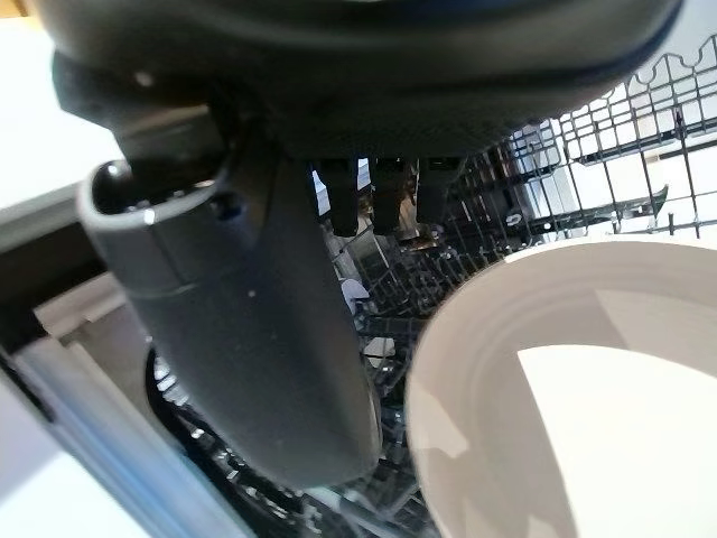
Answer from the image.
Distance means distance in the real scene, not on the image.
The vector from the spot at column 538, row 433 to the spot at column 406, row 135 has a length of 7.2 inches.
The vector from the spot at column 264, row 19 to the spot at column 497, row 433 has a length of 8.3 inches.
The vector from the spot at column 337, row 421 to the spot at column 532, row 390 has a length of 5.8 inches.
Of the spot at column 538, row 433 and the spot at column 683, row 281, the camera is closer to the spot at column 683, row 281.
The range from the camera to the spot at column 532, row 390 is 7.3 inches.
The z-distance from the camera to the spot at column 264, row 19 is 1.6 inches.
The camera is separated from the spot at column 337, row 421 by 3.3 inches.
Between the spot at column 497, row 433 and the spot at column 406, row 135, the one lying at greater depth is the spot at column 497, row 433.
